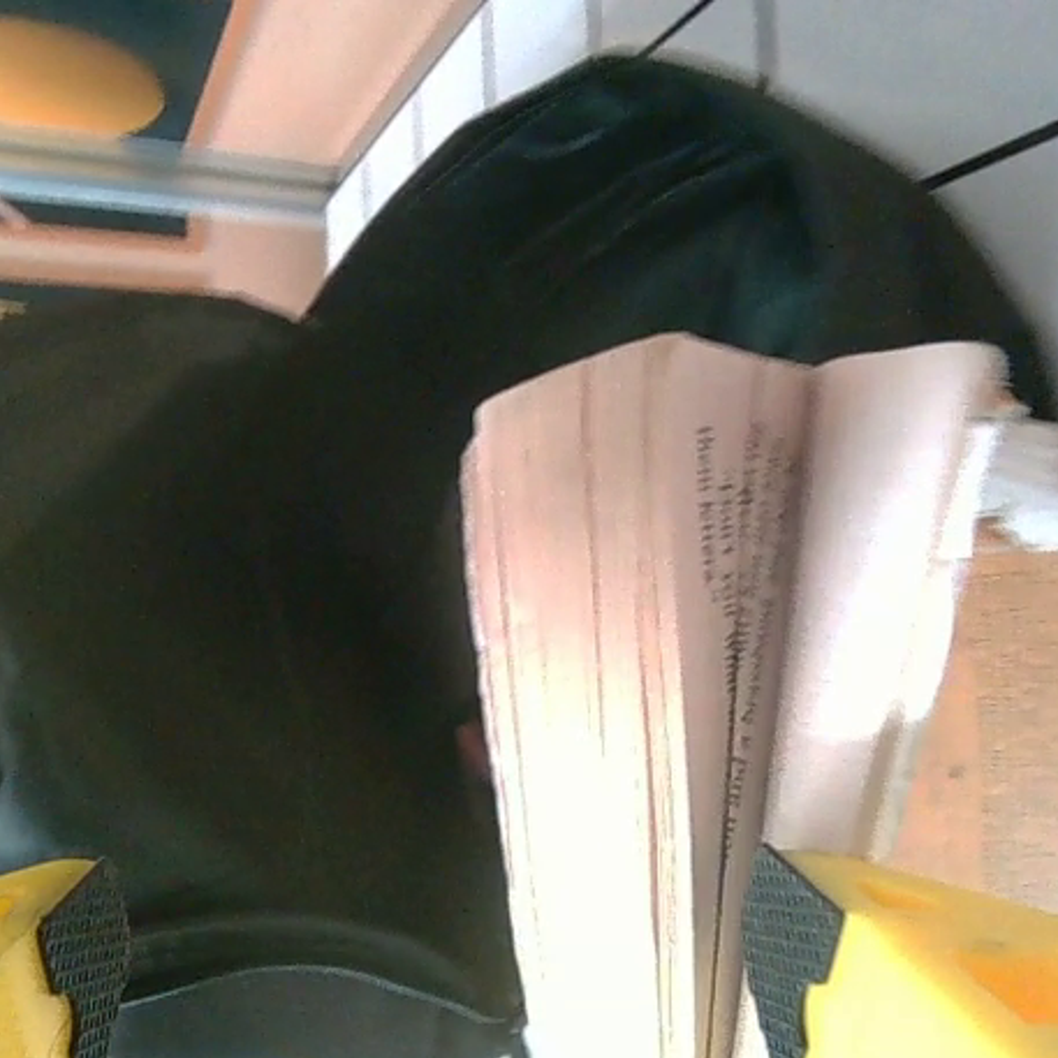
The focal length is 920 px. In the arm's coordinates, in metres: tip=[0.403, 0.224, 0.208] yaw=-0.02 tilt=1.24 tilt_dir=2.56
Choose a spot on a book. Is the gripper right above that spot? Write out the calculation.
Book: pixel (728, 711)
Spot straight below the gripper: (858, 841)
Error right in the picture ~ -0.008 m
Error up in the picture ~ 0.016 m
Picture right, in the arm's axes = (cos(yaw), sin(yaw)) = (cos(-0.02), sin(-0.02)) = (1.000, -0.020)
Picture up, in the arm's axes = (-sin(yaw), cos(yaw)) = (0.020, 1.000)
Move = error right * picture right + error up * picture up = -0.008 * (1.000, -0.020) + 0.016 * (0.020, 1.000) = (-0.008, 0.016) m
Goal = tip + move = (0.403, 0.224) + (-0.008, 0.016) = (0.395, 0.240) m
Length of the move = sqrt((-0.008)**2 + 0.016**2) = 0.018 m
Lined up (within 0.02 m)? 0.018 < 0.02, so yes
